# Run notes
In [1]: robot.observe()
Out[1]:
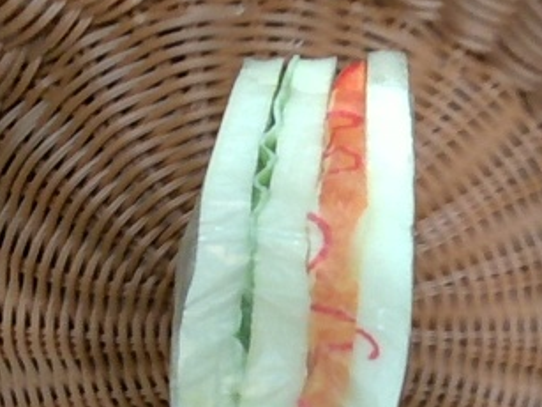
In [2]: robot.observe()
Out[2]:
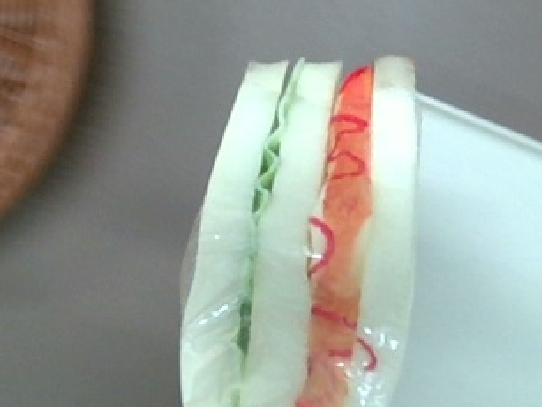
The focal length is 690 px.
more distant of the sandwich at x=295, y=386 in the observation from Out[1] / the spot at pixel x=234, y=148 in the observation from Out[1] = the spot at pixel x=234, y=148 in the observation from Out[1]
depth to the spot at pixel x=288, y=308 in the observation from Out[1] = 13.1 centimeters
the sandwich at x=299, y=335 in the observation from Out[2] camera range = 13.7 centimeters
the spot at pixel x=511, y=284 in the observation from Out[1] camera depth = 21.9 centimeters
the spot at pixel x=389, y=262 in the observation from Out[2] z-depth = 14.6 centimeters
